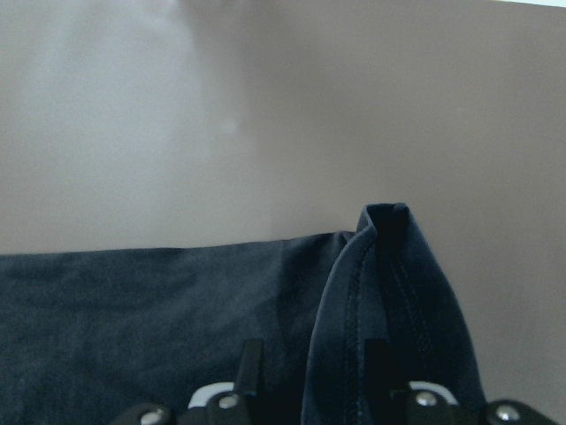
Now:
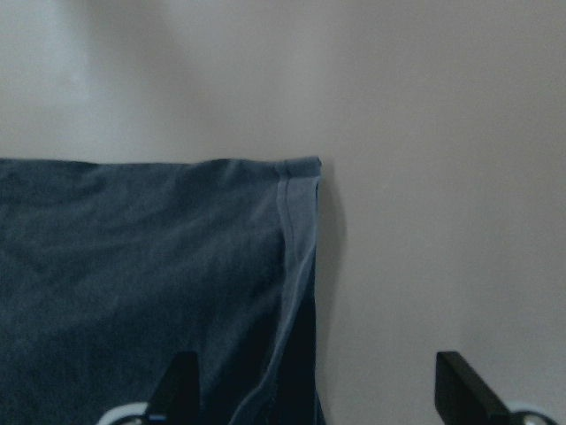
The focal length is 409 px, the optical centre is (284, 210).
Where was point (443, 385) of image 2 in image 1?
on the gripper
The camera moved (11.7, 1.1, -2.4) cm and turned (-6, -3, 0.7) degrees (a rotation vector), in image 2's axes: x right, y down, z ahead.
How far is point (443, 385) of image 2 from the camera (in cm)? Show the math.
In image 1: it moves with the camera, so can't triangulate
Depth by eye ~ 13.3 cm
